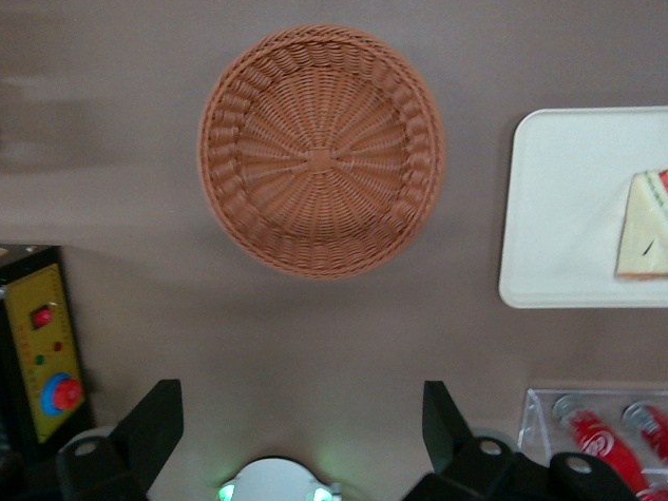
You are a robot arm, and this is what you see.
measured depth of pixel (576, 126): 51.1 cm.
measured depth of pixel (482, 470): 9.4 cm.
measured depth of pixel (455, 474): 9.1 cm.
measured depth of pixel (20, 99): 53.5 cm.
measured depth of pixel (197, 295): 60.3 cm.
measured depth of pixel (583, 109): 50.5 cm.
